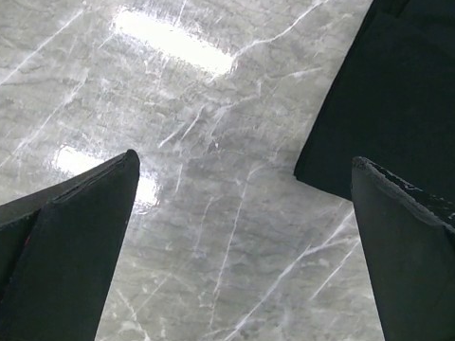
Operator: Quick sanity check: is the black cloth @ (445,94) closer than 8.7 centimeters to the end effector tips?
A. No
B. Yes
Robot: A. No
